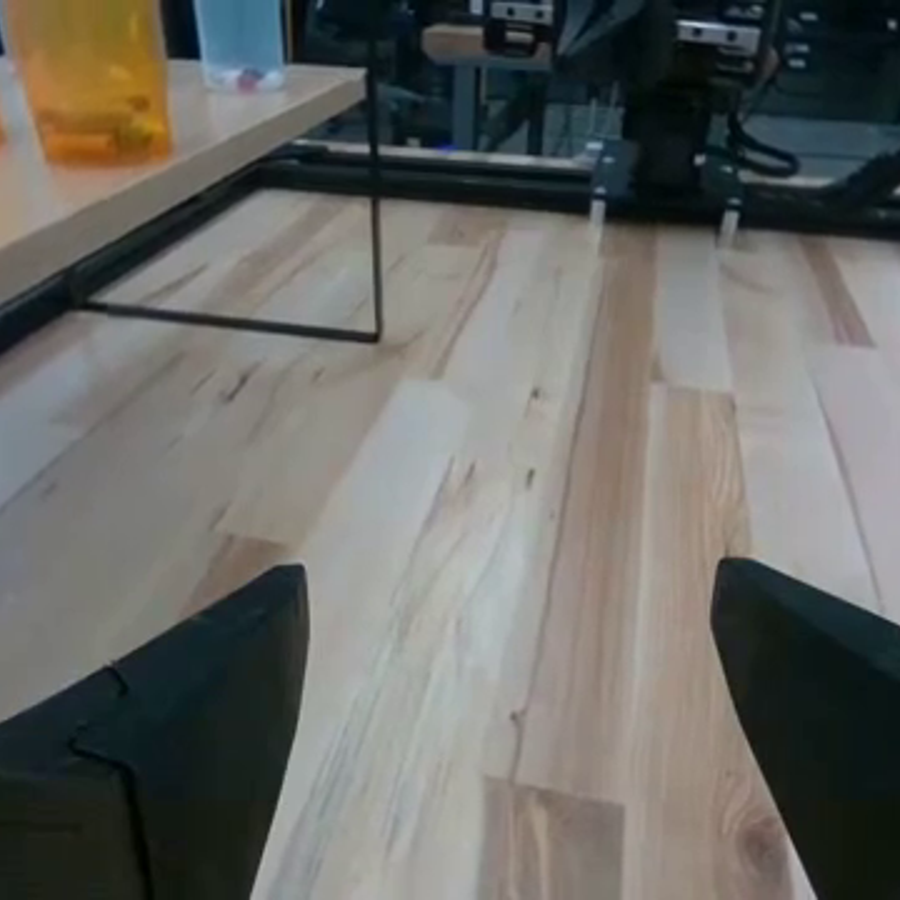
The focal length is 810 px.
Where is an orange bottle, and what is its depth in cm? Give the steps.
Position in the image: (86, 46)
Edges: (24, 85), (166, 75)
Apparent span = √((166 − 24)² + (85 − 75)²) = 142 px
True span ≈ 4.2 cm
Distance from the camera = focal length × true span / apparent span = 810 × 4.2 / 142 = 24.0 cm
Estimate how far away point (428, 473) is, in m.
0.367
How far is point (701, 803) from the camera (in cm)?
23.1
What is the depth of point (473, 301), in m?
0.534
